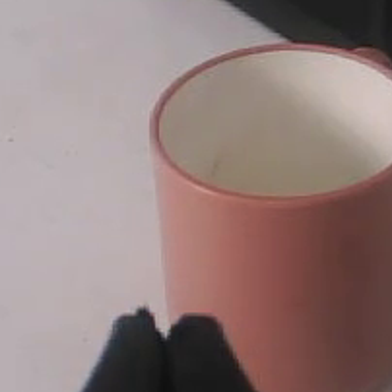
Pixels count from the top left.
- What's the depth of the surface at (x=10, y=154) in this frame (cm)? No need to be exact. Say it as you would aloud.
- forty-three centimetres
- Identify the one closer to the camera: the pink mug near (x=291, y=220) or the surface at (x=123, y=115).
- the pink mug near (x=291, y=220)
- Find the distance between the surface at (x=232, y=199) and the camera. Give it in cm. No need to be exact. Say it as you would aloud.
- twenty-five centimetres
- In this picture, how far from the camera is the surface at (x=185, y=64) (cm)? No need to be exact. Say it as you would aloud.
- forty-eight centimetres
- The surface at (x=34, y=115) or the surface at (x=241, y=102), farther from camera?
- the surface at (x=34, y=115)
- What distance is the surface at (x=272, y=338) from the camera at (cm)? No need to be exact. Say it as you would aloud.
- twenty-eight centimetres
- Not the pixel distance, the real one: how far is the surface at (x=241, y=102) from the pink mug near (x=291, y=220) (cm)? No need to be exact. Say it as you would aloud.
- eight centimetres
